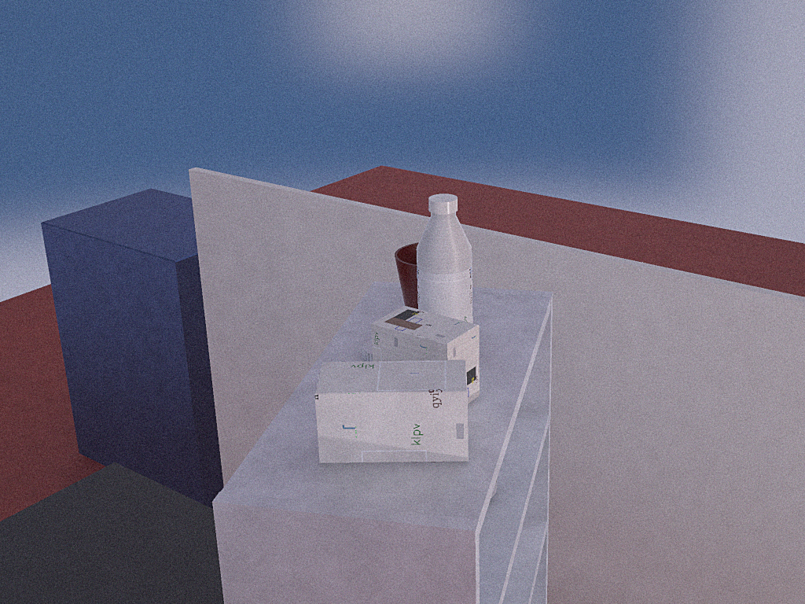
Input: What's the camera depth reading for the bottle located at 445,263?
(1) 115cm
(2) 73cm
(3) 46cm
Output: 1
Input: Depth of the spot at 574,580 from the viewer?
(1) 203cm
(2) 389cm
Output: 1
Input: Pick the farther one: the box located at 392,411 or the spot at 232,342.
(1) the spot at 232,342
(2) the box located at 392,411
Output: 1
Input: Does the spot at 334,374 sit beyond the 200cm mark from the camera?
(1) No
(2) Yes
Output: 1
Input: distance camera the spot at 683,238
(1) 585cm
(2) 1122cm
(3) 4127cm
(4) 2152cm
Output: 1
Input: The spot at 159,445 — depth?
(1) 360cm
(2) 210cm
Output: 1
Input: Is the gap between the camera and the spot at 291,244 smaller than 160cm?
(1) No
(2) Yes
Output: 1
